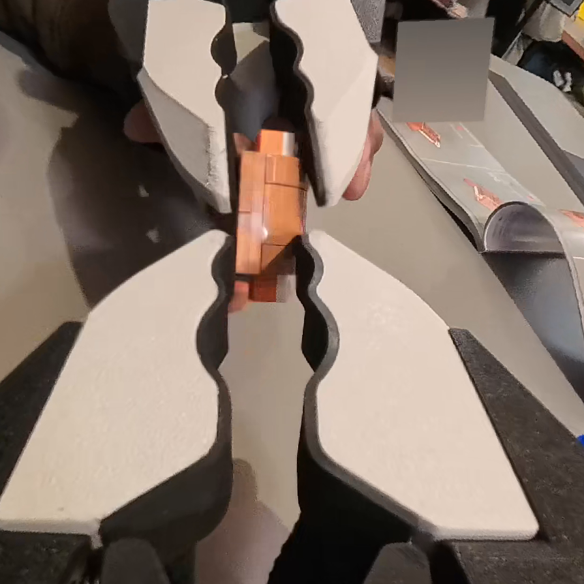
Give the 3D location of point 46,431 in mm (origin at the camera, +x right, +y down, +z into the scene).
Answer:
(-35, 19, 73)

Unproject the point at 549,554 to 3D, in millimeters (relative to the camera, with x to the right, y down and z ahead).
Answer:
(30, 30, 64)

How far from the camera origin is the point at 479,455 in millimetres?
75

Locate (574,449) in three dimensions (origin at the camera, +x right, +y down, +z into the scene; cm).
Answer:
(3.9, 2.2, 7.7)

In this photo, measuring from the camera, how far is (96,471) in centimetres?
6.9

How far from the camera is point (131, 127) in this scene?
0.182m

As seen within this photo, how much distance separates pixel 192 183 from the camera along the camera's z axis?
0.142 m

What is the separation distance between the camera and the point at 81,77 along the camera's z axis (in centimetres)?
29.5

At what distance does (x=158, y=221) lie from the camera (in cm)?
25.7

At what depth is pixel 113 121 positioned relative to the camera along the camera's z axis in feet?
0.964

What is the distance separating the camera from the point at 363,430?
77mm

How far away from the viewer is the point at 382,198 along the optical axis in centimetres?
37.5
